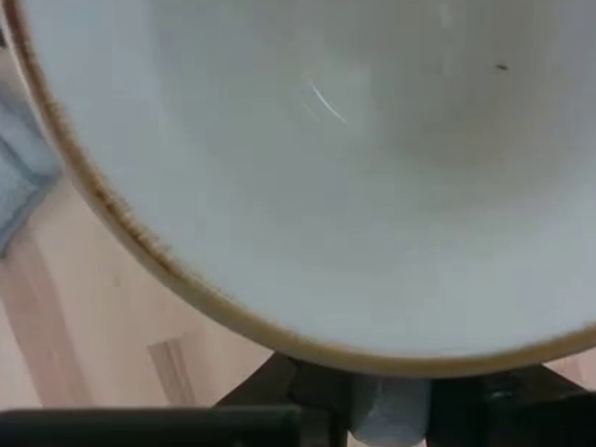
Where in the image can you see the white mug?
[412,133]

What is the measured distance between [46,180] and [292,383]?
32.1cm

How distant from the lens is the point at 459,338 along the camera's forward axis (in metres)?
0.063

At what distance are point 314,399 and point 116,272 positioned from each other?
0.320m

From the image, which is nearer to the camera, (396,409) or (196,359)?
(396,409)

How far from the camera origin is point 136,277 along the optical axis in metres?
0.351

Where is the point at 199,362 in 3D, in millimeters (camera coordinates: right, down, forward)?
(-73, 103, 358)

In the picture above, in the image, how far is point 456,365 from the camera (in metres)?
0.061

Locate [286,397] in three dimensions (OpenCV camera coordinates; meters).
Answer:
(-0.001, 0.022, 0.061)

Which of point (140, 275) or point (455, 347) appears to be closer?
point (455, 347)

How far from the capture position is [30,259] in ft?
1.150

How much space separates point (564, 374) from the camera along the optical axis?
0.357 m

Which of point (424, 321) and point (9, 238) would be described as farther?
point (9, 238)

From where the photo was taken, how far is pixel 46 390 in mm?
361

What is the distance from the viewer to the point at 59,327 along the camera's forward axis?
35.5 centimetres

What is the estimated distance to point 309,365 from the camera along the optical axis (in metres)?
0.069

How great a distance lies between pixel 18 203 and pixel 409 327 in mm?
332
